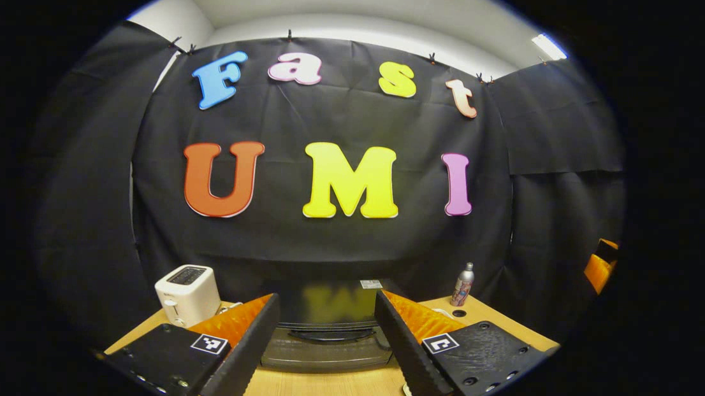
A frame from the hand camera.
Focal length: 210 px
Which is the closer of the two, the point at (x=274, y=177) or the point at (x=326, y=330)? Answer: point at (x=326, y=330)
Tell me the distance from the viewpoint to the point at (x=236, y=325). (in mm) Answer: 77
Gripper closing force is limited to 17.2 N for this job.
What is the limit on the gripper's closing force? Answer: 17.2 N
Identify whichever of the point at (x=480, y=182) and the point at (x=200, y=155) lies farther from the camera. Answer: point at (x=480, y=182)
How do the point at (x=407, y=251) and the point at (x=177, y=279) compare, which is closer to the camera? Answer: point at (x=177, y=279)
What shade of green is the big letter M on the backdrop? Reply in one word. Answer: Yellow
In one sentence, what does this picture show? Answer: It shows a gripper in front of a wooden surface holding a few objects, with colorful letters on a black cloth behind.
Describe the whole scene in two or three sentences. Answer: A fisheye view shows a black cloth backdrop decorated with big colorful letters. In front of it is a light wooden surface with a white boxy appliance on the left, a dark box-like object in the middle and a small bottle on the right. Two dark gripper fingers with orange parts and black-and-white square markers reach in from the bottom.
